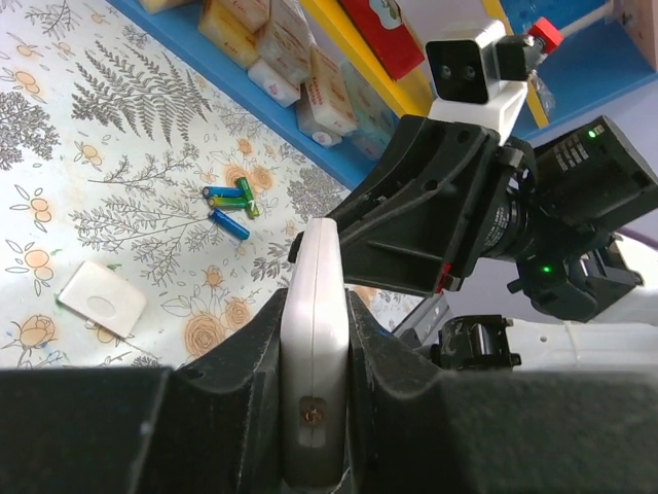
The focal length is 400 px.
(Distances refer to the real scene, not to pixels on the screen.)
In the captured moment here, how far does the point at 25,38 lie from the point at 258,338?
32.2 cm

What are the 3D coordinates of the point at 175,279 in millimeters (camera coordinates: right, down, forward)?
(-113, 22, 313)

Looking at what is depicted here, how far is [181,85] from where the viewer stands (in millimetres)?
400

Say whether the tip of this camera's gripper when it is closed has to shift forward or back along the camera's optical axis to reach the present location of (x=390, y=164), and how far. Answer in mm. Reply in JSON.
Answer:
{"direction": "forward", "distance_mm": 92}

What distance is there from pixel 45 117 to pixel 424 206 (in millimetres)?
262

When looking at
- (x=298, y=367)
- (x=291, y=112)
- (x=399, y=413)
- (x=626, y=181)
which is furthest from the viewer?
(x=291, y=112)

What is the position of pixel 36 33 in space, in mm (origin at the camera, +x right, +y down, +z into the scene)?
(-209, -160, 293)

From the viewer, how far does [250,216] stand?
1.350ft

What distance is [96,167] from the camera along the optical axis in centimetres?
29.3

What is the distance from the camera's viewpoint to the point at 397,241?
220 millimetres

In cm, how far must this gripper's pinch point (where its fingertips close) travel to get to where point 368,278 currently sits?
7.8

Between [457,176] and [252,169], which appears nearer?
[457,176]

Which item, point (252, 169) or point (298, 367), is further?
point (252, 169)

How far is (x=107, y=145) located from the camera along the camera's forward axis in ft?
1.007

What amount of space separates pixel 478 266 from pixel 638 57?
0.382 metres

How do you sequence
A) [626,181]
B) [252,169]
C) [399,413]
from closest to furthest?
1. [399,413]
2. [626,181]
3. [252,169]

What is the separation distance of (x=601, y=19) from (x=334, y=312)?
61.7 centimetres

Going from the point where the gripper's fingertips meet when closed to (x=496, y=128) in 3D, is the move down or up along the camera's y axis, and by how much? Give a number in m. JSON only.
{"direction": "up", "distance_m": 0.088}

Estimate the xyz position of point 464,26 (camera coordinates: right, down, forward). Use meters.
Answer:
(0.086, -0.134, 0.238)

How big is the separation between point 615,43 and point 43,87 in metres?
0.621

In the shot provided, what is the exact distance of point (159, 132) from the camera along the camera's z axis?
1.162 feet

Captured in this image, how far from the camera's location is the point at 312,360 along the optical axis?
0.090 m

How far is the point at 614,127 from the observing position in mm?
233

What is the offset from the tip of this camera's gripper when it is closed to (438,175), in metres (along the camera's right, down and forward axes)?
(0.064, -0.058, 0.064)

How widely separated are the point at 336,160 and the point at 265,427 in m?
0.552

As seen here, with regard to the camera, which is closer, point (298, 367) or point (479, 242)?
point (298, 367)

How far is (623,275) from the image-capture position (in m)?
0.302
